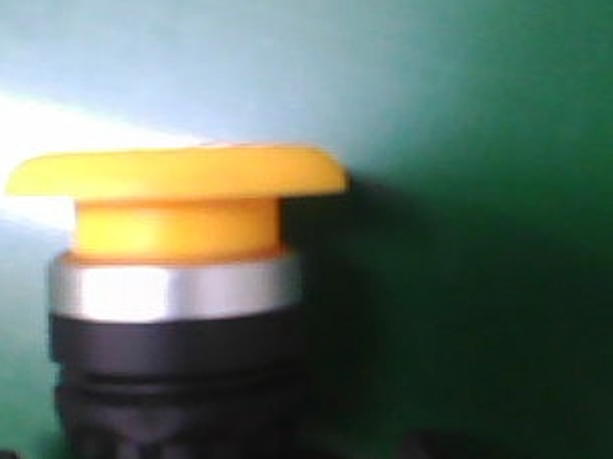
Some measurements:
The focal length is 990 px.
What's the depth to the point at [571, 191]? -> The point at [571, 191] lies at roughly 132 mm from the camera.
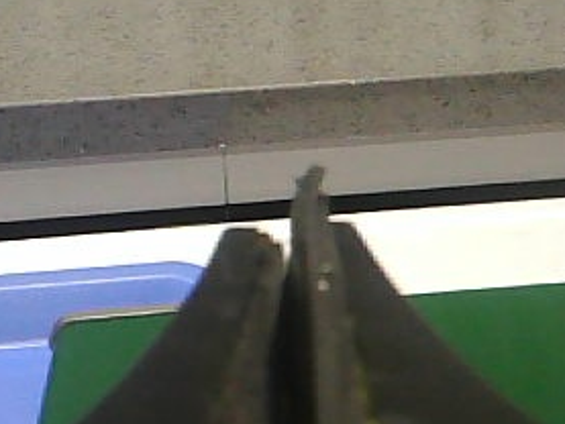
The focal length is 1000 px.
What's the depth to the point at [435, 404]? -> The point at [435, 404] lies at roughly 81 mm from the camera.
